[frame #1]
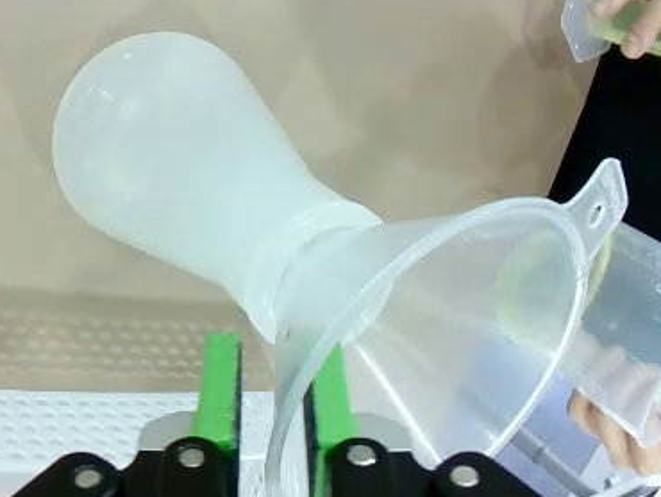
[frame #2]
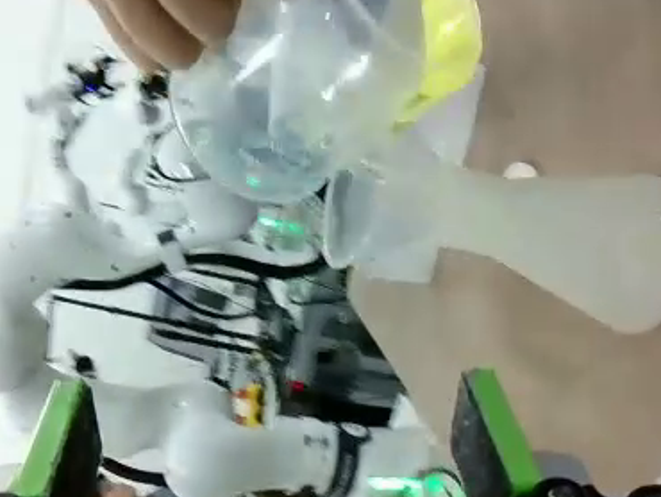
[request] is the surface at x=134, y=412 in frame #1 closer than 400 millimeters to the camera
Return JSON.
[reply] {"value": true}
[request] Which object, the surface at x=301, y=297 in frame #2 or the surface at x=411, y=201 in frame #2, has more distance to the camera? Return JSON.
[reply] {"value": "surface at x=301, y=297 in frame #2"}
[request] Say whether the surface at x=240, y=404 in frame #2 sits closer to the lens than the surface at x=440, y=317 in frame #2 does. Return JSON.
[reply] {"value": false}
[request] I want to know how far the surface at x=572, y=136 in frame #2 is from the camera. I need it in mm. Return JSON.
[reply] {"value_mm": 535}
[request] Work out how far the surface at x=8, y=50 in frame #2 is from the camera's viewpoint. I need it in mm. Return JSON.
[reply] {"value_mm": 4117}
